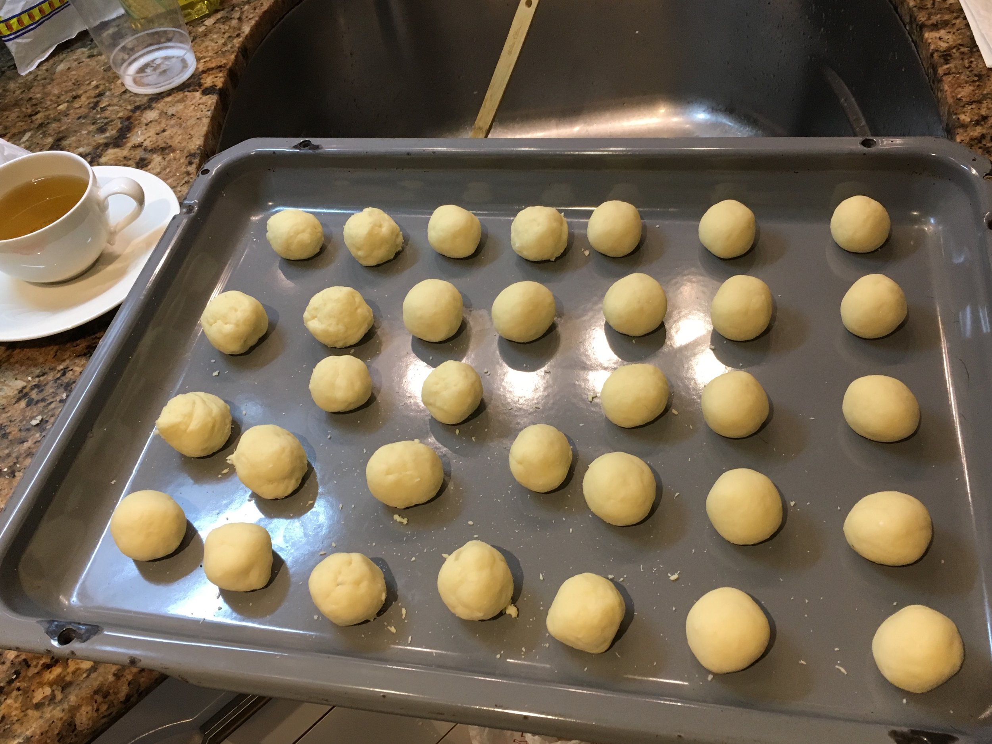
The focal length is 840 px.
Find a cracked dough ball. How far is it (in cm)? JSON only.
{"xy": [917, 649], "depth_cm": 35.6}
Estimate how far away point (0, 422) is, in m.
0.473
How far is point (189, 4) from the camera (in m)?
0.666
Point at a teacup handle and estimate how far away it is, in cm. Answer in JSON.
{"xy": [127, 192], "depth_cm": 51.2}
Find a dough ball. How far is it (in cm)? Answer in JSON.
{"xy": [726, 630], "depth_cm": 36.9}
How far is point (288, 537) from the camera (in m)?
0.444
